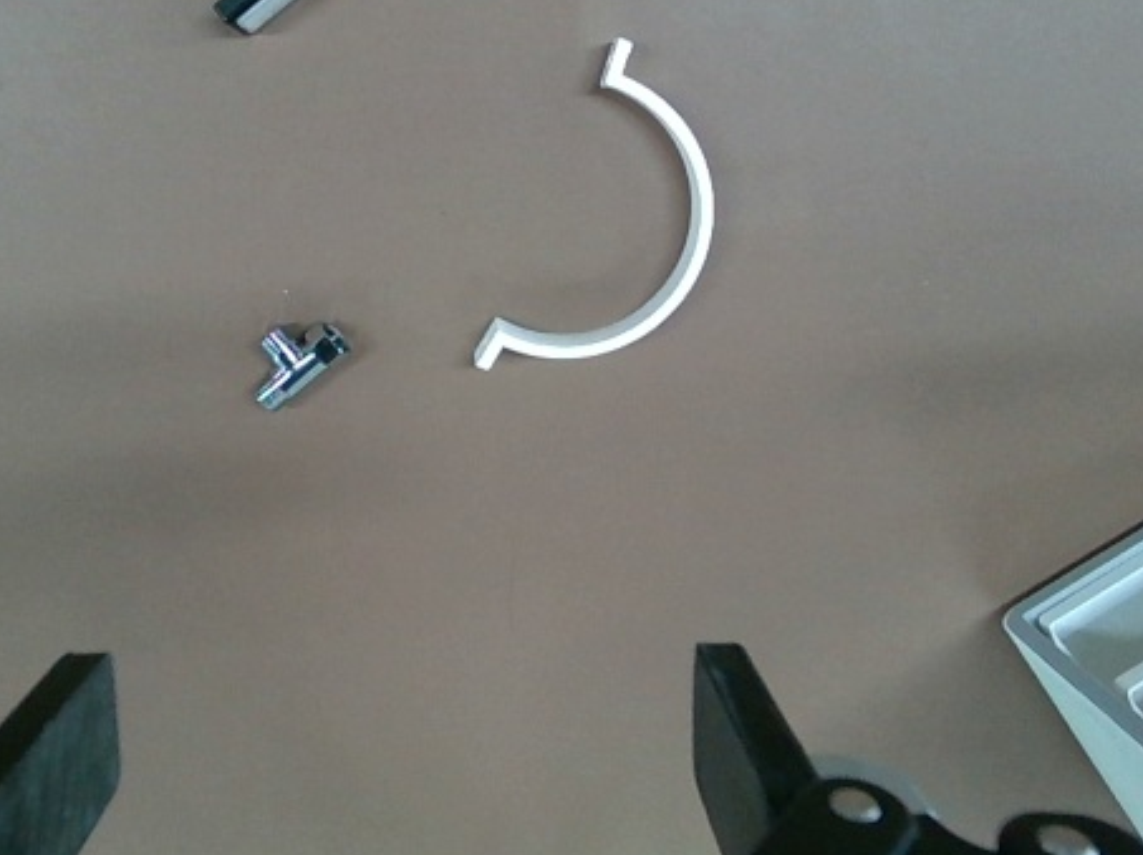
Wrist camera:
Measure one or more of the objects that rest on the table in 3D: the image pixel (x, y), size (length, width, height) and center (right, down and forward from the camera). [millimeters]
1. silver metal tee fitting: [301, 359], [61, 36, 18], [-158, -40, 541] mm

